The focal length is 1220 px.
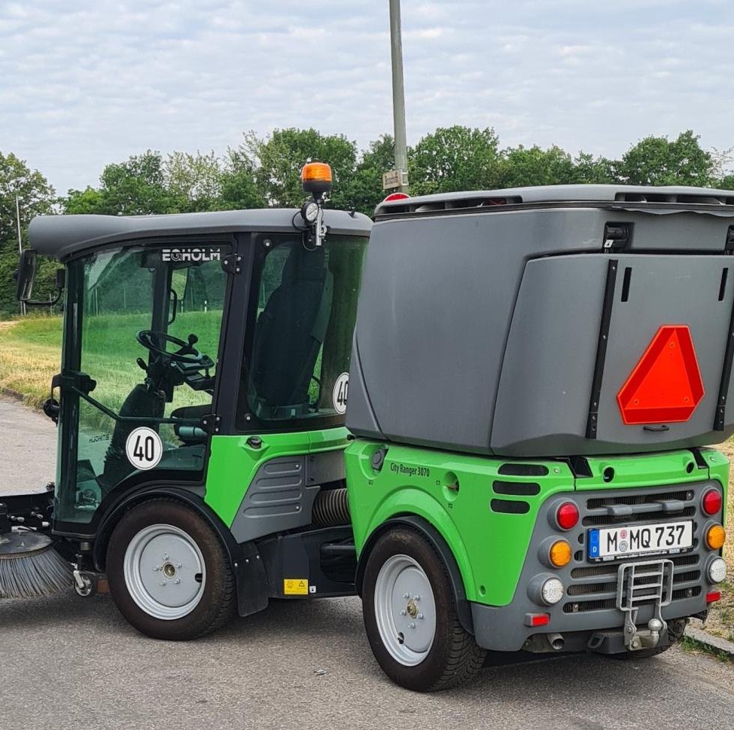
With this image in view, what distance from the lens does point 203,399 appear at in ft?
20.3

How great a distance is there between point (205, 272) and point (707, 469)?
262 centimetres

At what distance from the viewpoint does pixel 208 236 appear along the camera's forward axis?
6.14m

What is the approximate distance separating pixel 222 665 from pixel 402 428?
149 cm

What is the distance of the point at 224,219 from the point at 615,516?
242cm

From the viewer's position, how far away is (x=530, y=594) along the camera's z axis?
4.92m

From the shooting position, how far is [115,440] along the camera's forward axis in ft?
21.2

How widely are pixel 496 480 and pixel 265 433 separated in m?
1.62

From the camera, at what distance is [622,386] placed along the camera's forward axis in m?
5.00

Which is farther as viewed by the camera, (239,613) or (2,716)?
(239,613)

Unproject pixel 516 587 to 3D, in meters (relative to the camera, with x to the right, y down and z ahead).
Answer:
(0.60, 0.90, 4.93)

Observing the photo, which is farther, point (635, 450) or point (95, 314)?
point (95, 314)

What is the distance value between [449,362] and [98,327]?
2.25m

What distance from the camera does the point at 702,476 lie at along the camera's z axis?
5.39 m

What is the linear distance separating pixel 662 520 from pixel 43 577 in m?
3.25

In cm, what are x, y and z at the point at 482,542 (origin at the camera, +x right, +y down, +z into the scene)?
(47, 72, 500)

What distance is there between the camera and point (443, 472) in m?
5.21

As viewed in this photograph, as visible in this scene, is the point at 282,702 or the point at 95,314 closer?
the point at 282,702

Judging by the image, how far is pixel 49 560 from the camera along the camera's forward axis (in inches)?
258

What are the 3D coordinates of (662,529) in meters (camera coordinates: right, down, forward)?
(1.27, 0.70, 5.24)

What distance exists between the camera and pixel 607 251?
485 cm
